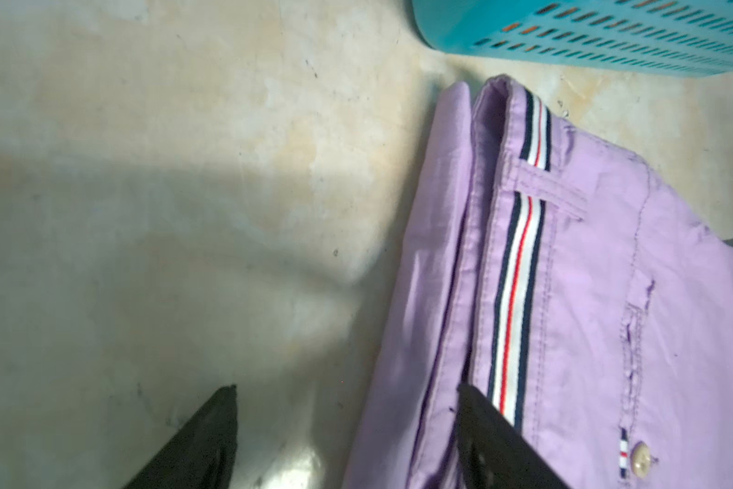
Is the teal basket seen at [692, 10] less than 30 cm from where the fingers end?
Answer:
Yes
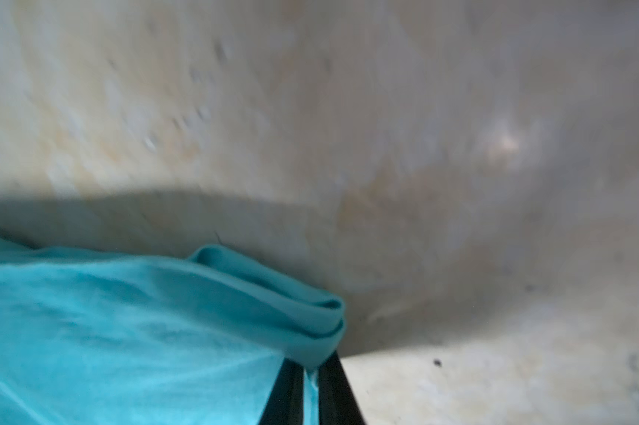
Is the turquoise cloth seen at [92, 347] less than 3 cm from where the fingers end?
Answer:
No
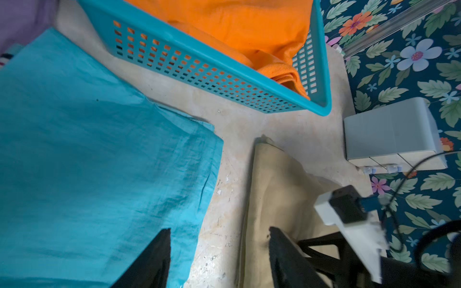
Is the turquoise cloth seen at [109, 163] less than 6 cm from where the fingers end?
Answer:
No
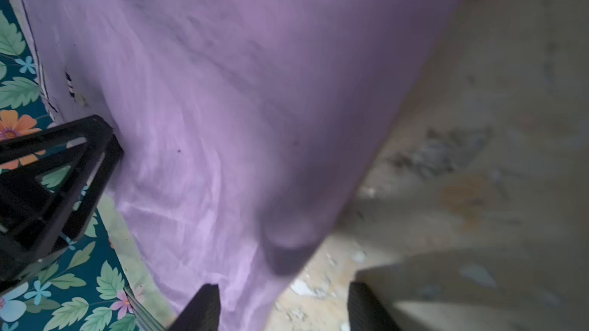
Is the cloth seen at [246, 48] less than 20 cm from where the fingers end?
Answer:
Yes
